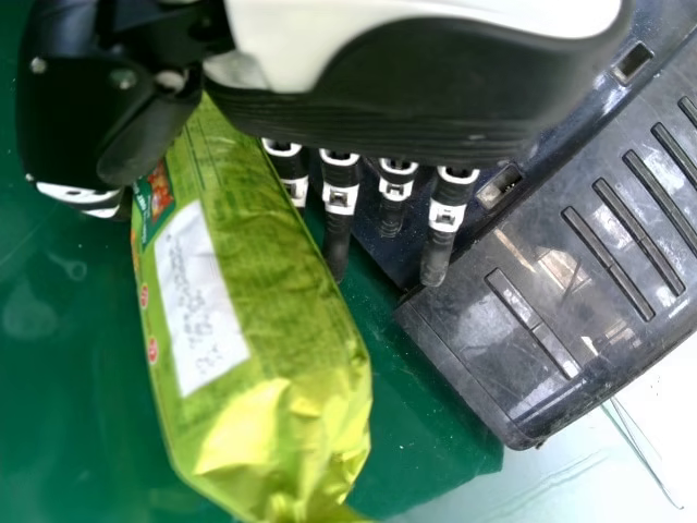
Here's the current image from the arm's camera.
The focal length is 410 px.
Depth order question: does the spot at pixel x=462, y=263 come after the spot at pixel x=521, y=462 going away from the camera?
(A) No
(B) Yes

(A) No

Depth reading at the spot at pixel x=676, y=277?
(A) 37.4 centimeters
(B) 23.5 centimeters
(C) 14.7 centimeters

(C) 14.7 centimeters

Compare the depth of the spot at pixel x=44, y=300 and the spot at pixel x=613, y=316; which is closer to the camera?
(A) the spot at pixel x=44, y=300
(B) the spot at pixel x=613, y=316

(A) the spot at pixel x=44, y=300

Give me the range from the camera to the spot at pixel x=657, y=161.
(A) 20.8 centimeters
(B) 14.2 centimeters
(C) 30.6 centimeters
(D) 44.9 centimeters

(B) 14.2 centimeters

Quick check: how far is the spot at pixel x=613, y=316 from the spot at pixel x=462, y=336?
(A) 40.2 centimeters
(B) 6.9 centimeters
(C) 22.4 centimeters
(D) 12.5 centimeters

(B) 6.9 centimeters

